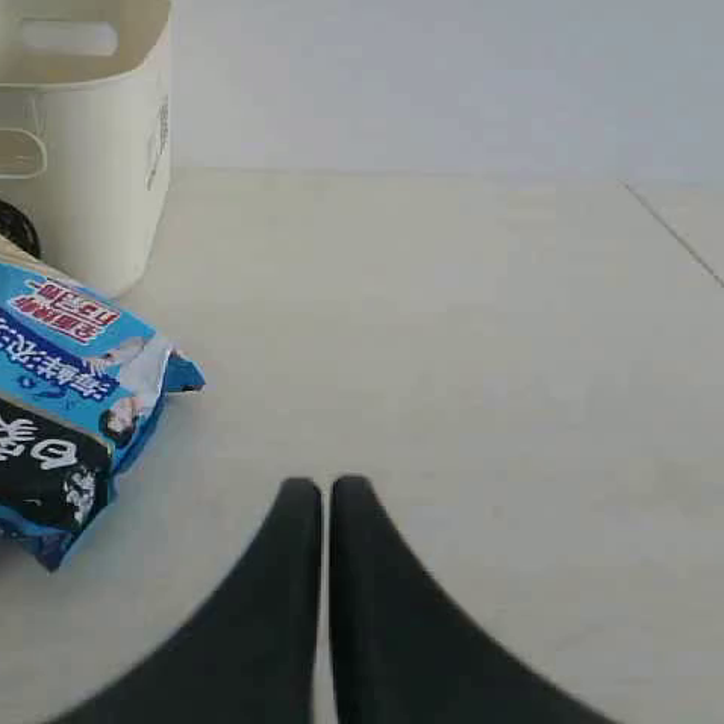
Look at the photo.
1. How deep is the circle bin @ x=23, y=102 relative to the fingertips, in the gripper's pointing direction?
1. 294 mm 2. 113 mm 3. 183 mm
1
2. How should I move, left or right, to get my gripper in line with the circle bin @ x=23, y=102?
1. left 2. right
1
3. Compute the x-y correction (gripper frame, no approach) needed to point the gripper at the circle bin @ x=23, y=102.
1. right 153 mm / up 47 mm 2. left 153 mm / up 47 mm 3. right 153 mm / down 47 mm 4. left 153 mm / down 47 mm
2
